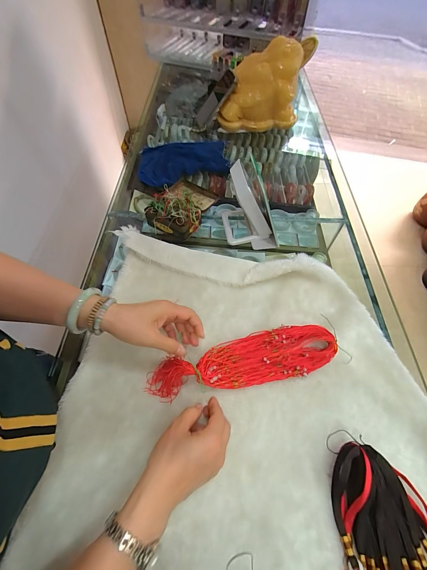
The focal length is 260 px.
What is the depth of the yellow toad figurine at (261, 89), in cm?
74.6
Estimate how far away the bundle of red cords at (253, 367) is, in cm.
39.2
